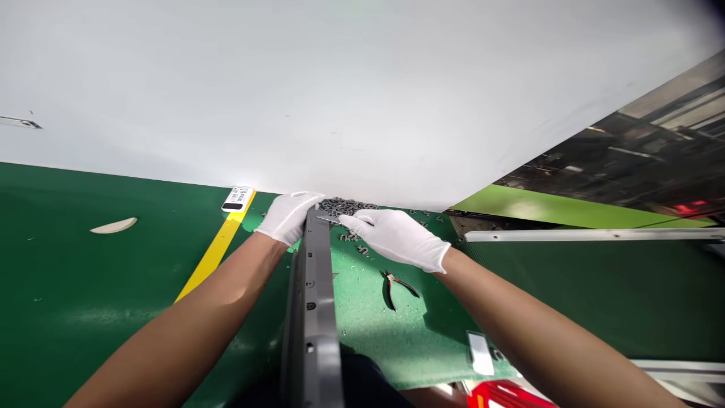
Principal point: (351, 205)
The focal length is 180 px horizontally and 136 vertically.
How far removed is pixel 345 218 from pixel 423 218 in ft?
2.366

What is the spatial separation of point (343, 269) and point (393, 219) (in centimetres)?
47.1

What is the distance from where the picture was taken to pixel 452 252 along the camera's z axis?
0.677ft

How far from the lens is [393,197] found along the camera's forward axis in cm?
83.6

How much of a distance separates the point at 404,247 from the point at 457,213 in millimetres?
1860

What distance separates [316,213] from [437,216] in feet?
2.610

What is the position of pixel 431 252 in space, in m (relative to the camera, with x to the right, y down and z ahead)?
(0.088, 0.069, 0.199)

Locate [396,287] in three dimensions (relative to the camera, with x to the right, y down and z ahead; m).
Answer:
(0.153, 0.372, 0.614)

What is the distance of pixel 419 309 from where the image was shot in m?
0.592

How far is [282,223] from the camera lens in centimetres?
25.8

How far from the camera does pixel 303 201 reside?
279mm

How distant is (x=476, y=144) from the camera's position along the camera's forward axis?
0.571m

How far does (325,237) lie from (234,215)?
54.0cm

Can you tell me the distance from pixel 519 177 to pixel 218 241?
2142 millimetres

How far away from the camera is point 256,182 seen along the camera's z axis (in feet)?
2.244

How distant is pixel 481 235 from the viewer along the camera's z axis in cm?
70.4

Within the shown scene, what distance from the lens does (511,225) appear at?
8.156 feet

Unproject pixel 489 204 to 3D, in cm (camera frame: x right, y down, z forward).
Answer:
(112.0, -0.7, 147.0)
